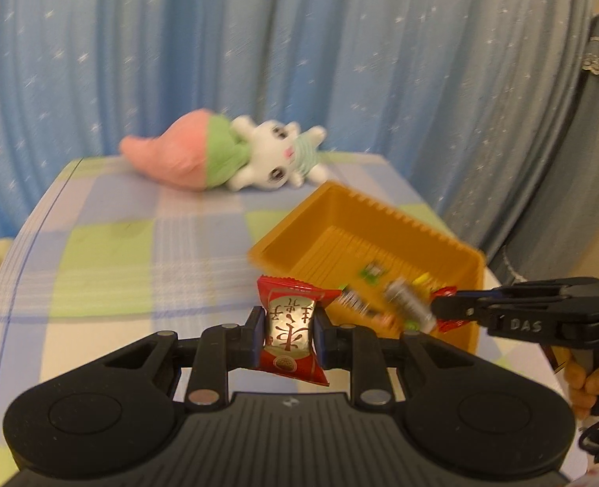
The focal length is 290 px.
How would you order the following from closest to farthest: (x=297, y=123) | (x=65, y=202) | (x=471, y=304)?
(x=471, y=304) < (x=65, y=202) < (x=297, y=123)

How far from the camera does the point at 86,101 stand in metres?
0.480

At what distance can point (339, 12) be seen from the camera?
53.3cm

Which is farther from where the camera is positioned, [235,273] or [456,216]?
[456,216]

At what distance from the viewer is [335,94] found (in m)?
0.664

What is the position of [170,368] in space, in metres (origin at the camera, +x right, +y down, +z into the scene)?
(-0.040, 0.039, 0.079)

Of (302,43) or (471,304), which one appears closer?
(471,304)

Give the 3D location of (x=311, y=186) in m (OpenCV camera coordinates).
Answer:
(0.024, -0.111, 0.562)

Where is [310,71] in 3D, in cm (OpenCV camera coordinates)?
(3.2, -43.5, 65.3)

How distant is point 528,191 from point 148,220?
4.564 feet

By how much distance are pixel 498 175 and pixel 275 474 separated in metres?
1.352

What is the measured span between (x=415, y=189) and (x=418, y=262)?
640 mm

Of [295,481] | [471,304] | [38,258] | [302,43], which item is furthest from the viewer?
[302,43]

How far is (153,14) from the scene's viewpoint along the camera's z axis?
420 millimetres

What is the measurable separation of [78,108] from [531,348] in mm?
1015

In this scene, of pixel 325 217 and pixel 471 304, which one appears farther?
pixel 325 217

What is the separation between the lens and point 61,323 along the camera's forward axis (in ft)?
0.852

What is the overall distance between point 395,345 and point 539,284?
191mm

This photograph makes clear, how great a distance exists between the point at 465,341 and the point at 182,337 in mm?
314

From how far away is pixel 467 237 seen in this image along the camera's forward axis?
4.096 ft

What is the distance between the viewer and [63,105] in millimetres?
465

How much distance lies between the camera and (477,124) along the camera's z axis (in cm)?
78.7

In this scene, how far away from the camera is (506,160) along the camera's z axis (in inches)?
38.35
